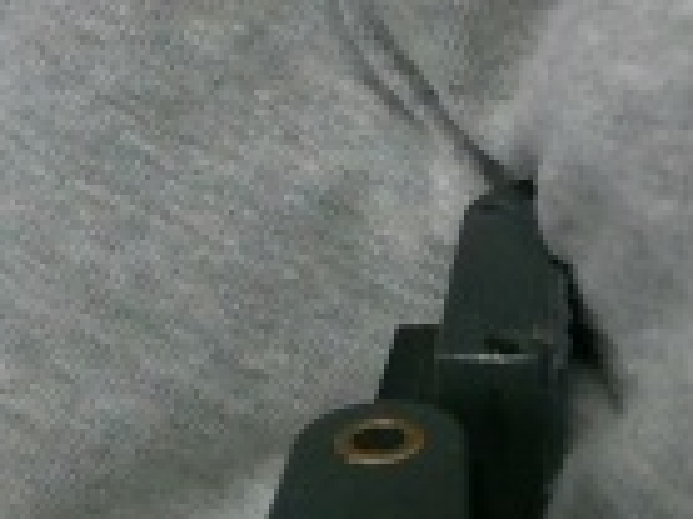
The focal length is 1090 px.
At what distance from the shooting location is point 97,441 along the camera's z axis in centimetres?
11.4

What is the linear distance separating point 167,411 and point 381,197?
3.1 cm

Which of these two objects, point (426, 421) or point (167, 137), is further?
point (167, 137)

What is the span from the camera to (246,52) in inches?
4.86

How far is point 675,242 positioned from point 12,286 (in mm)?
68

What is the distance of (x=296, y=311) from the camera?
0.393 feet

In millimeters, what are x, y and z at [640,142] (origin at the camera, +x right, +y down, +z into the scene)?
(22, -9, 77)

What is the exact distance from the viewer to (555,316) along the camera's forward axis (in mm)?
82

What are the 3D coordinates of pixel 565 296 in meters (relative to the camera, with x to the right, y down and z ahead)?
(0.018, 0.003, 0.086)

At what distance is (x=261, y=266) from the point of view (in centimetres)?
12.0

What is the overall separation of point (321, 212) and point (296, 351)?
1.5cm

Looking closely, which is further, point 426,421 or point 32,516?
point 32,516

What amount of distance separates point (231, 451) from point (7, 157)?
3.8 cm

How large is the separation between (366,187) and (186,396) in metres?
0.029

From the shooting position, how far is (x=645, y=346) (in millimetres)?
78

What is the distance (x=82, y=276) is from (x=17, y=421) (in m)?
0.015

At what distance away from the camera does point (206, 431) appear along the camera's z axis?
0.118 metres

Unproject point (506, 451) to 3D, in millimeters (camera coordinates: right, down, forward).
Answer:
(12, 14, 78)

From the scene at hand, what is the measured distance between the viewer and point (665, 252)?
0.076 m

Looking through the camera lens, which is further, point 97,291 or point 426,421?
point 97,291

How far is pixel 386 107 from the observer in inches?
4.87
